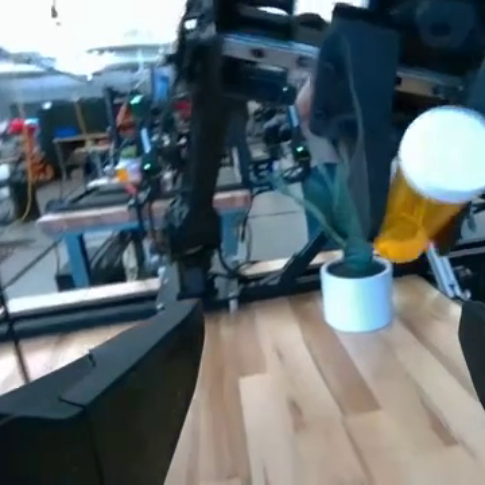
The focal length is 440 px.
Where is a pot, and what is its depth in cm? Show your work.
Position in the image: (357, 297)
Edge pixels: (323, 298), (393, 293)
Size in the image = sqrt((393 - 323)^2 + (298 - 293)^2) = 70 px
True size: about 9.4 cm
Distance from the camera = focal length * true size / size in the image = 440 * 9.4 / 70 = 59.1 cm
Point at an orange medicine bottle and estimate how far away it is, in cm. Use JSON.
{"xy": [453, 150], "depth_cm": 14.0}
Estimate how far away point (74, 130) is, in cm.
426.1
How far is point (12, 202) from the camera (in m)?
4.49
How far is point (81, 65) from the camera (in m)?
4.10
